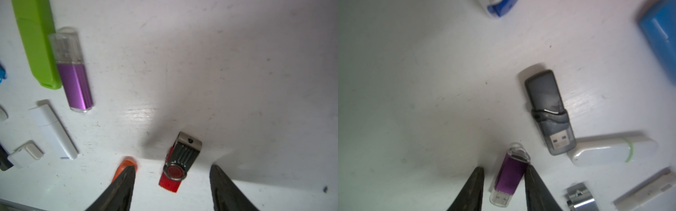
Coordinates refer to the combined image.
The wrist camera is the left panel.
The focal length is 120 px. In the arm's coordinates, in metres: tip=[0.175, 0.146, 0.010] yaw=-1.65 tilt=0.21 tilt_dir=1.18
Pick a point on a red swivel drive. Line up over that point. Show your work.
Red swivel drive: at (180, 160)
Where the gripper would land: (169, 172)
Offset right in the image: about 0.008 m
Offset up in the image: about 0.016 m
Image right, in the arm's axes = (cos(yaw), sin(yaw)) = (cos(-1.65), sin(-1.65)) = (-0.079, -0.997)
Image up, in the arm's axes = (-sin(yaw), cos(yaw)) = (0.997, -0.079)
Move = offset right * image right + offset up * image up = 0.008 * (-0.079, -0.997) + 0.016 * (0.997, -0.079) = (0.015, -0.009) m
New position = tip + move = (0.175, 0.146) + (0.015, -0.009) = (0.190, 0.137) m
Distance to move = sqrt(0.015^2 + (-0.009)^2) = 0.017 m
Lined up before the move (within 0.02 m)? 0.017 < 0.02, so yes
